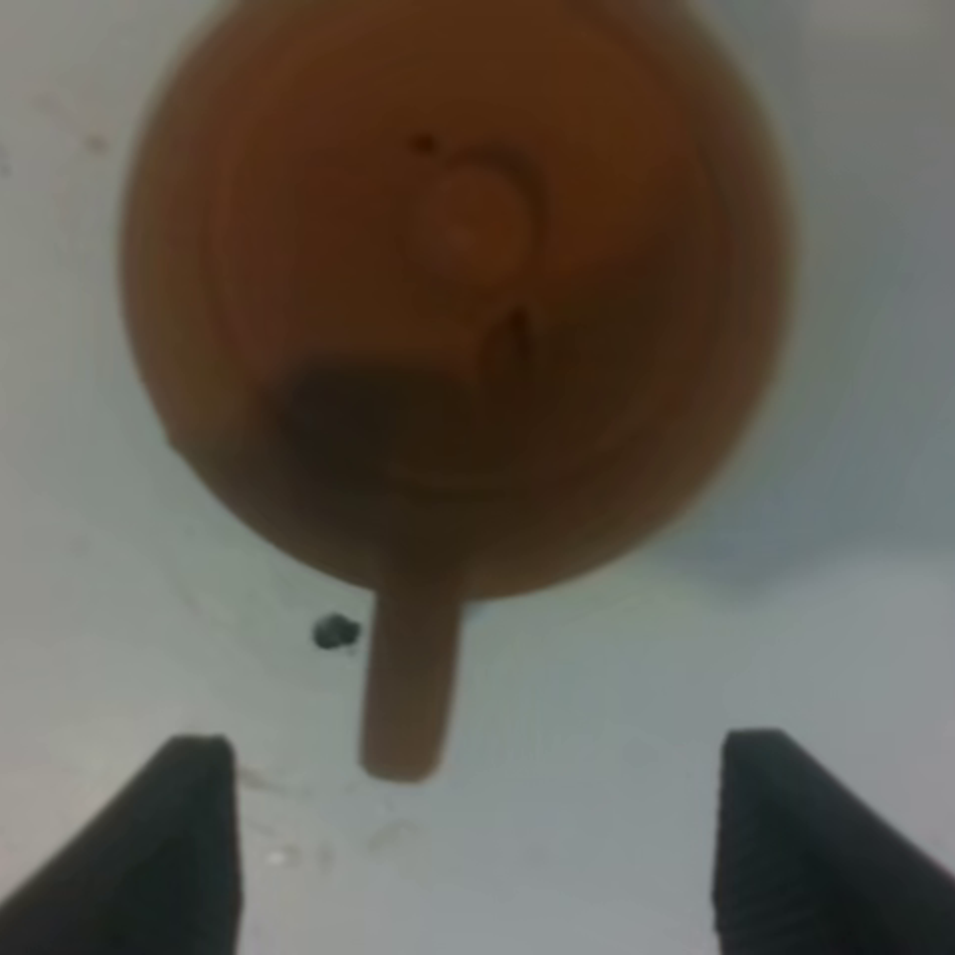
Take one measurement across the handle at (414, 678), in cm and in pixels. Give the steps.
Actual size: about 1.5 cm
Edges: (366, 673), (455, 683)
Size in the image = sqrt((455 - 366)^2 + (683 - 673)^2) = 90 px
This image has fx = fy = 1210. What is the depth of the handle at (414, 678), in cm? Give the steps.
Distance = focal length * actual size / size in the image = 1210 * 1.5 / 90 = 20.2 cm
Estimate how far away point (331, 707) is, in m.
0.21
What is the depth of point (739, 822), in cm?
11.0
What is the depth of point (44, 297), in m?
0.20
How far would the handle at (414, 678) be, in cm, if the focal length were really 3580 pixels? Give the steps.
Distance = focal length * actual size / size in the image = 3580 * 1.5 / 90 = 59.7 cm
